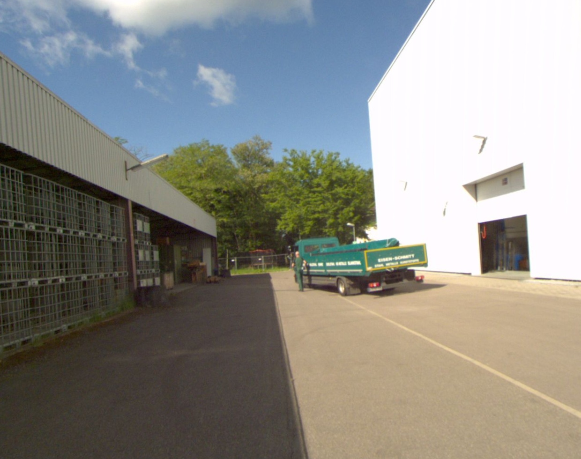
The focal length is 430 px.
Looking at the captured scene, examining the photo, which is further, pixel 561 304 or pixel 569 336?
pixel 561 304

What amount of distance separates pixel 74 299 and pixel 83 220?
2.56 metres

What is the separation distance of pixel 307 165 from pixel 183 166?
14672 mm

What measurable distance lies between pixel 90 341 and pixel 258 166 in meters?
53.7

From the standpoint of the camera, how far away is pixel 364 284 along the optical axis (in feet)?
54.3

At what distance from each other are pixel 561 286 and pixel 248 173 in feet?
161

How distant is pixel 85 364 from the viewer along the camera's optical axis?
746 cm

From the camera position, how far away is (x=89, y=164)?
12460 mm

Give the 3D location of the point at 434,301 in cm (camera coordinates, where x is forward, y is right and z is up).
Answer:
(1308, 456, -228)

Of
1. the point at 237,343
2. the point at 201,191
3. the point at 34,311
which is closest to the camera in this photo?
the point at 237,343

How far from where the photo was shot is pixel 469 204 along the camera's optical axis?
2024 centimetres

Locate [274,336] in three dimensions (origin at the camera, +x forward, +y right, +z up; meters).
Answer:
(8.97, -0.32, -2.29)

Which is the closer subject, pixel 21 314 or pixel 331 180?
pixel 21 314

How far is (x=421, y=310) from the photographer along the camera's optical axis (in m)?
11.7

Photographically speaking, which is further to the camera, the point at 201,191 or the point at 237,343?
the point at 201,191

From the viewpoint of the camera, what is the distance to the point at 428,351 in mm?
6975

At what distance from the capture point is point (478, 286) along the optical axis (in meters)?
15.8

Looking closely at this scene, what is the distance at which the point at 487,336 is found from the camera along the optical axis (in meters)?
7.67

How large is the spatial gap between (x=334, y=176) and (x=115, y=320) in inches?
1659

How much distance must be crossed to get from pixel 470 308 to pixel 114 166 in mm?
11794

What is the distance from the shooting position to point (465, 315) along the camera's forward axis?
1001 cm

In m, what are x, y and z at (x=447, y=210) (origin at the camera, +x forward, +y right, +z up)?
(22.19, 8.36, 0.97)

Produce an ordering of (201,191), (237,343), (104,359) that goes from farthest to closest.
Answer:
(201,191) → (237,343) → (104,359)
